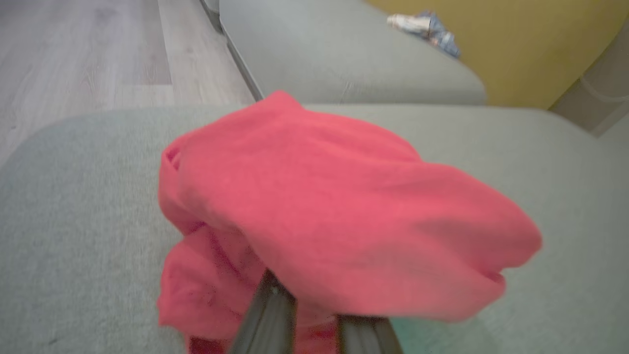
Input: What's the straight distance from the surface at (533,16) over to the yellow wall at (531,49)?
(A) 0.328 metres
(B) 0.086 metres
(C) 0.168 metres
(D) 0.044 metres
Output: (B)
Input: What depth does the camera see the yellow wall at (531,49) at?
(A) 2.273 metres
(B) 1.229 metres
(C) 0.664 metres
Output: (C)
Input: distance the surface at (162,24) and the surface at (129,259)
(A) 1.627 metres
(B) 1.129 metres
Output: (A)
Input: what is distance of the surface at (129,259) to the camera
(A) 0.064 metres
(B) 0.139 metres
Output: (B)
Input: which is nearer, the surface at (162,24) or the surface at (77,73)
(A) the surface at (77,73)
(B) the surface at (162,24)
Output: (A)
